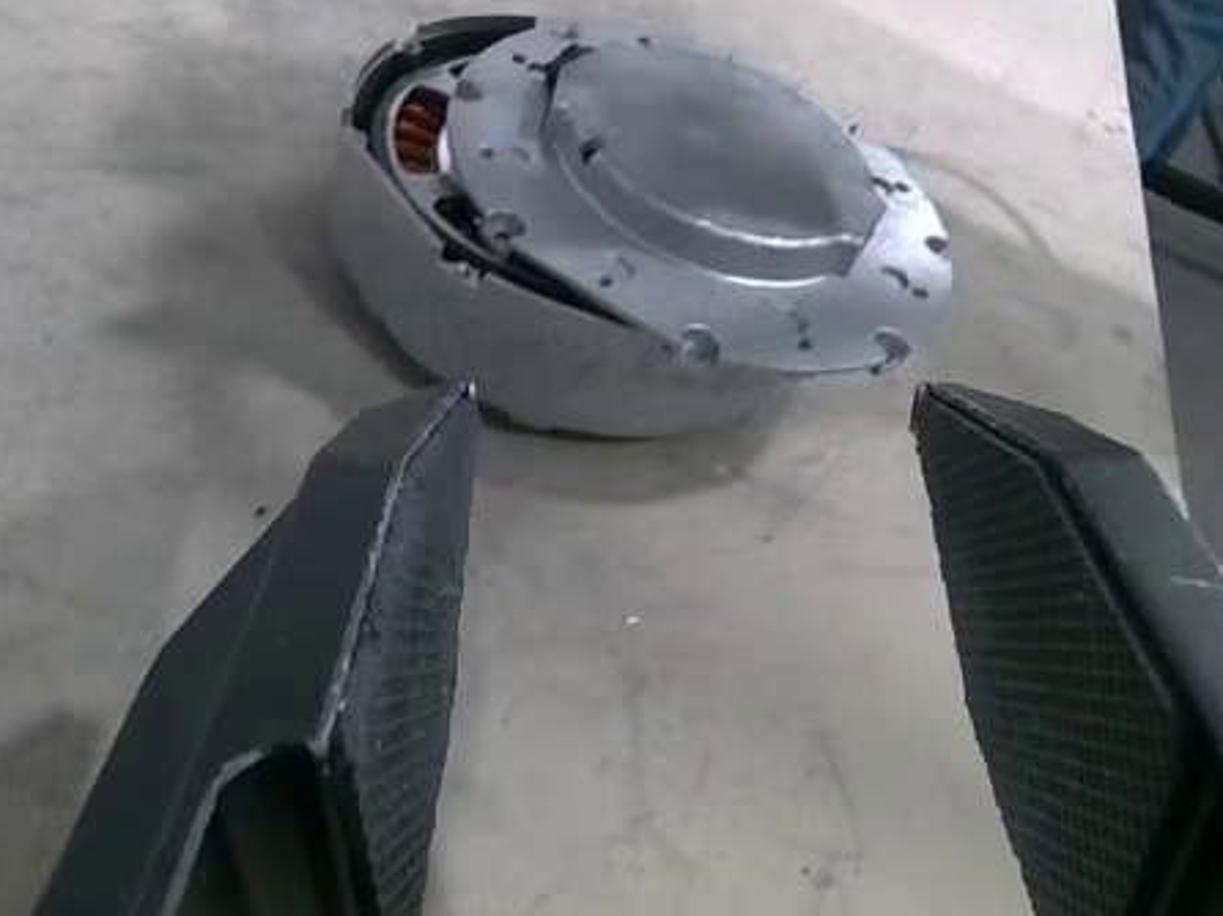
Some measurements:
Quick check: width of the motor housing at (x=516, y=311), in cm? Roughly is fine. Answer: 10
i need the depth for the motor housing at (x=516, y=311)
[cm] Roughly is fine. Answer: 15
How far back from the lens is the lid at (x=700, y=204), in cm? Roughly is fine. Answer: 16
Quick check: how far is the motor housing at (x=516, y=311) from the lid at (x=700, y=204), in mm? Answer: 33
